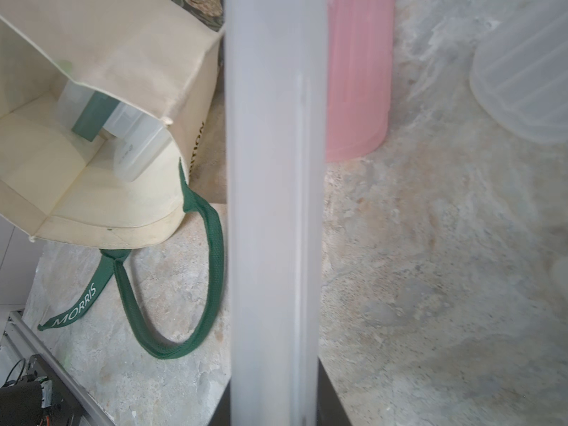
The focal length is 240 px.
(1) Is it the case that the spot at (12, 296) is closer to the camera than the spot at (23, 399)? Reply YES or NO.
Solution: NO
(2) Work out how far the spot at (203, 181) is from the camera's viewpoint. Report lengths in inches.
Solution: 11.3 in from the camera.
(3) What depth does the camera see the spot at (3, 99) at (inches)?
Solution: Looks like 11.3 in.
(4) How much distance separates the camera from the spot at (468, 78) (inches)?
Solution: Depth: 6.7 in.
(5) Give the depth of the spot at (524, 208) relative to the camera. Report lengths in inches.
Solution: 5.4 in, roughly.
(6) how far away is the spot at (203, 181) from the spot at (468, 78)
Report lengths in inches.
Solution: Straight line: 10.2 in.
(7) Report the depth value at the spot at (78, 311). Report lengths in inches.
Solution: Maybe 14.2 in.
